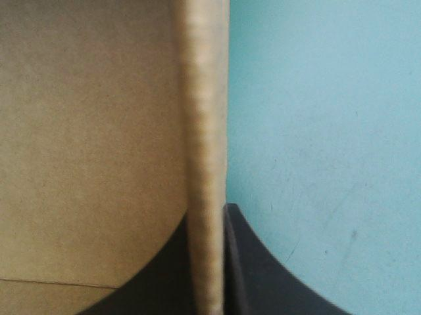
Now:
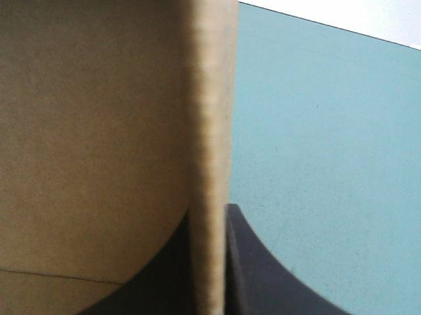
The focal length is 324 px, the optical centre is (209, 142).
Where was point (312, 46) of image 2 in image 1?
[407, 11]
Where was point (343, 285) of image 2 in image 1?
[402, 254]
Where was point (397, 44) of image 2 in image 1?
out of view
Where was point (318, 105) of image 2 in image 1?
[404, 73]
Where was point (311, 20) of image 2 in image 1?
out of view
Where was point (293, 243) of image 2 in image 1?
[354, 205]
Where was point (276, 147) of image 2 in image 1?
[350, 111]
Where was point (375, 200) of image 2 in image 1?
out of view
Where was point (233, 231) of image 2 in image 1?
on the gripper
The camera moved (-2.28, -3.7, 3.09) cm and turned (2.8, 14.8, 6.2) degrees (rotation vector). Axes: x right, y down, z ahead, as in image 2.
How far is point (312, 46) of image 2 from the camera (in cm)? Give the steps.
In image 1: (407, 11)
Lens distortion: small
With the camera's turn undone = (407, 11) rotated by (-2.8, -14.8, -6.2) degrees = (291, 28)
Parallax in x = 291 - 312 = -21 px
Pixels from centre = 291 - 209 = 82 px
Depth = (focal length * move right - pixels from centre * move ahead) / parallax = (324 * (-2.28) - 82 * 3.09) / (-21) = (-738.72 - 253.38) / (-21) = -992.1 / (-21) = 47.2 cm
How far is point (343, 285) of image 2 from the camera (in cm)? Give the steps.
In image 1: (402, 254)
Lens distortion: small
With the camera's turn undone = (402, 254) rotated by (-2.8, -14.8, -6.2) degrees = (314, 243)
Parallax in y = 243 - 285 = -42 px
Pixels from centre = 243 - 142 = 101 px
Depth = (focal length * move down - pixels from centre * move ahead) / parallax = (324 * (-3.7) - 101 * 3.09) / (-42) = (-1198.8 - 312.09) / (-42) = -1510.89 / (-42) = 36.0 cm
